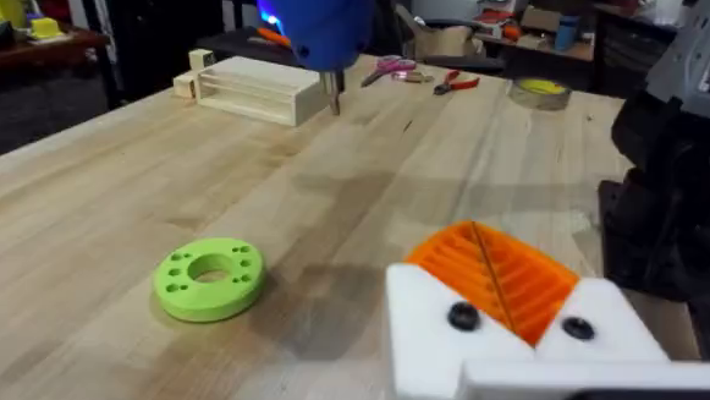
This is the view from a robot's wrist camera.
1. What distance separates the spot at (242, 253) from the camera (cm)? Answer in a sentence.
The depth is 39.4 centimetres.
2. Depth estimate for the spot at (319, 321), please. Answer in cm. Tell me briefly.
36.1 centimetres from the camera.
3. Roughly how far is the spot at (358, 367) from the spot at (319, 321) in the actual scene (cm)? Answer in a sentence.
I'd say 5.3 centimetres.
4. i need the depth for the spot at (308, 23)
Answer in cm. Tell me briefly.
Somewhere near 18.2 centimetres.
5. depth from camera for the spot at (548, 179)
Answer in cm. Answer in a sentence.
I'd estimate 57.3 centimetres.
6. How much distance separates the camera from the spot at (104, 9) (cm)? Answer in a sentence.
I'd say 229.0 centimetres.
